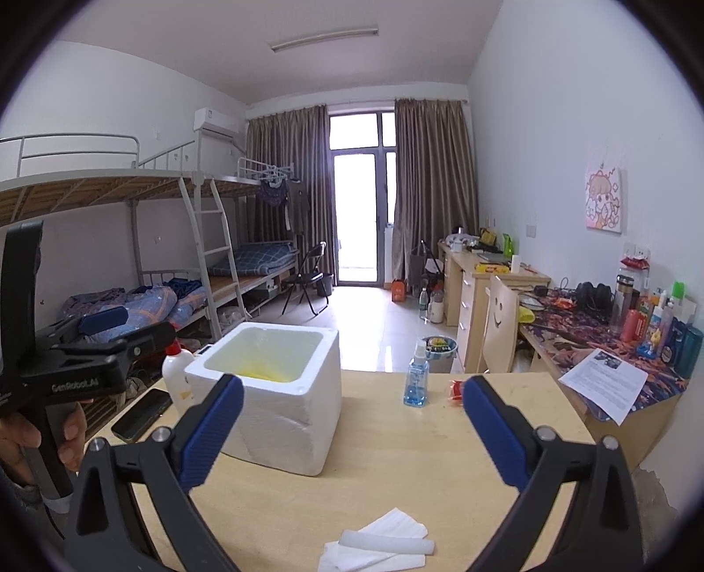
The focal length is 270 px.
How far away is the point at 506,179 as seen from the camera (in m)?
2.08

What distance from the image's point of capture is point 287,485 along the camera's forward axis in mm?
303

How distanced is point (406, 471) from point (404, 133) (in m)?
3.78

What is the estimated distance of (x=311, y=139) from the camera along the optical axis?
3.33 metres

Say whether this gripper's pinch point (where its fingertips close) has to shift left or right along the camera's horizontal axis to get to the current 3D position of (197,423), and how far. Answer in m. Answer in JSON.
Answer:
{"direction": "left", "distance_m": 0.053}

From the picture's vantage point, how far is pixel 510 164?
1928 millimetres

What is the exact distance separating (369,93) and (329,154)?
3.693ft

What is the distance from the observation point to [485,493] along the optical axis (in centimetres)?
26.4

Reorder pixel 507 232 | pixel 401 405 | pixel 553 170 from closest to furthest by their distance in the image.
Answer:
pixel 401 405, pixel 553 170, pixel 507 232

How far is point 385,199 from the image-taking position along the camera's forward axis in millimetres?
3599

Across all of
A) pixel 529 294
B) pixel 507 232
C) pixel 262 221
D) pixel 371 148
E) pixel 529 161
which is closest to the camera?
pixel 529 294

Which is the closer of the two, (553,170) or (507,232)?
(553,170)

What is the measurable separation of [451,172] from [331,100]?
203.0 cm

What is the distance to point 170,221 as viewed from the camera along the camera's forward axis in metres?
2.43

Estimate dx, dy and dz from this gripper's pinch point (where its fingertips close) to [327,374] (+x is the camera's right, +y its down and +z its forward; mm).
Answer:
(-36, 64, 224)

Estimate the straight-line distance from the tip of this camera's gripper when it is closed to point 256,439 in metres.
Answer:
0.27

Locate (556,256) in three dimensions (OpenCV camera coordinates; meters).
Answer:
(1.282, -0.273, 1.323)

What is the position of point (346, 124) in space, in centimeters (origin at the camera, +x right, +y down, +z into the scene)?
(-9.2, -257.2, 335.2)

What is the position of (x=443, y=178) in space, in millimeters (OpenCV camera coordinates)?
(1198, -1607, 3175)

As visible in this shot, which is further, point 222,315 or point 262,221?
point 262,221

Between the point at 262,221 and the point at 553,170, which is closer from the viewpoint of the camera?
the point at 553,170

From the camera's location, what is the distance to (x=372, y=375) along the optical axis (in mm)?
574

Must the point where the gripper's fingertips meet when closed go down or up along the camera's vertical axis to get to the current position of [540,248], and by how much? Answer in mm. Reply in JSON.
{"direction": "up", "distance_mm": 396}

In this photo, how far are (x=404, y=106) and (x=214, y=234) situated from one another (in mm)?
3138

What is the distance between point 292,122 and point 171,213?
2.19m

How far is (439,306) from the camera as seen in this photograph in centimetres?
264.0

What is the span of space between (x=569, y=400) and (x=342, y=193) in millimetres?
3767
